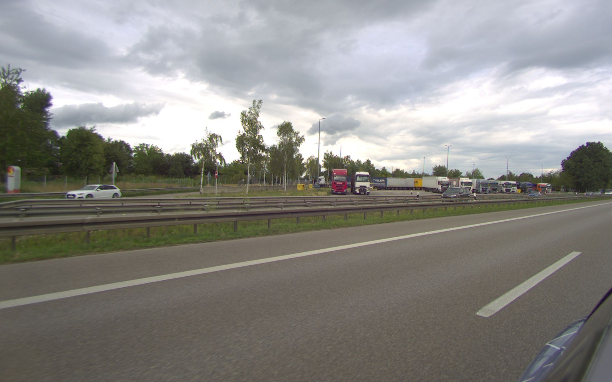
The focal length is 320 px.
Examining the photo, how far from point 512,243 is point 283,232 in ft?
21.7

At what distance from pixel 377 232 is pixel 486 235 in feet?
11.2

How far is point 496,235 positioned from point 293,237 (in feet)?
21.4

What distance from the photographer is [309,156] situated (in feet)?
255

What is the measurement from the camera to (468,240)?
29.8 ft

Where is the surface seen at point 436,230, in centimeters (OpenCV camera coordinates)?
(479, 147, 1121)

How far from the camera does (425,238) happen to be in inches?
374

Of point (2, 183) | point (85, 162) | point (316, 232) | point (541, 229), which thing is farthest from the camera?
point (85, 162)

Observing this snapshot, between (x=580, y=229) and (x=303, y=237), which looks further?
(x=580, y=229)

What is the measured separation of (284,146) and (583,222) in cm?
3248

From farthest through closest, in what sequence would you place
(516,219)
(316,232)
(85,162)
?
(85,162) > (516,219) > (316,232)

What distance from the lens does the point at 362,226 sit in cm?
1223

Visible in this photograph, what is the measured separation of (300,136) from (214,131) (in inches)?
461

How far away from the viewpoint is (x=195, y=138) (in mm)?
33223

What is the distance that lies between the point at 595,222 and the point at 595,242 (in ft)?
24.7

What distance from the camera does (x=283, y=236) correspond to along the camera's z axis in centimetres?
961

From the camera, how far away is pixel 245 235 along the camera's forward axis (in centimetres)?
953

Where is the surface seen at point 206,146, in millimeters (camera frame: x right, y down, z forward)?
(-10278, -4181, 34038)

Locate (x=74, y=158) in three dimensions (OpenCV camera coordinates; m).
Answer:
(-26.95, -3.34, 37.44)

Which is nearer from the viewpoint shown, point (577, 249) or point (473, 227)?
point (577, 249)

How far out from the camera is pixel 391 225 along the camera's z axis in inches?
500

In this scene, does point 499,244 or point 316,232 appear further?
point 316,232

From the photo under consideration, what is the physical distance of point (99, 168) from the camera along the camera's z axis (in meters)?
39.0
